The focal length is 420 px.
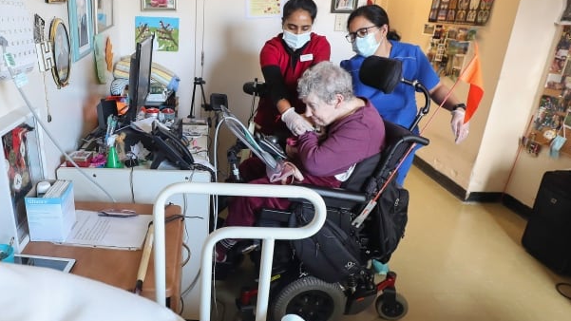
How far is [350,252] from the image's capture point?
65.5 inches

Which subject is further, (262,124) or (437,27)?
(437,27)

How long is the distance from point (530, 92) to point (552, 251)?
1.29 meters

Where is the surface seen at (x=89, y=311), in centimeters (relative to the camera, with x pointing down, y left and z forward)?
(23, 30, 61)

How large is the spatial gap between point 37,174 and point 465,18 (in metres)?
3.50

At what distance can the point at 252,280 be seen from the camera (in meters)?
2.17

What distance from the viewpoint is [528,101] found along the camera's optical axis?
326 centimetres

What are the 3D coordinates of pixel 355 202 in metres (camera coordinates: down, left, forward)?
(0.16, -0.27, 1.60)

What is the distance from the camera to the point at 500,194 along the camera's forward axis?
3517 mm

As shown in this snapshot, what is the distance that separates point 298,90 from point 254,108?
1.46 metres

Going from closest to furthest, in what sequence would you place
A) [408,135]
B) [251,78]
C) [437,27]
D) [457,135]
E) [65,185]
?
[65,185] → [408,135] → [457,135] → [251,78] → [437,27]

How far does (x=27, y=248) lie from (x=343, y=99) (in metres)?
1.22

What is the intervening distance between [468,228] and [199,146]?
6.86 ft

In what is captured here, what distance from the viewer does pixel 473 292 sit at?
2.29 metres

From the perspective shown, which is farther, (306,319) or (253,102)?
(253,102)

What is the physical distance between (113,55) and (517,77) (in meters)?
2.88

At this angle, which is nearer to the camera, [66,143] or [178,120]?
[66,143]

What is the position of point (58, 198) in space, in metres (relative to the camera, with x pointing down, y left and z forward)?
(0.11, 0.66, 1.19)

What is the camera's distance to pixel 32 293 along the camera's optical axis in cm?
60

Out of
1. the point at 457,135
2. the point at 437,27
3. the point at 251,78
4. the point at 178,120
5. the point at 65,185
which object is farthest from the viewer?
the point at 437,27

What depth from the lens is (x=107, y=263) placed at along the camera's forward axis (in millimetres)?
1130

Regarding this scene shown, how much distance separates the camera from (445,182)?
3800 mm

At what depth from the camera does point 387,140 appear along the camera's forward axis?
1.74m
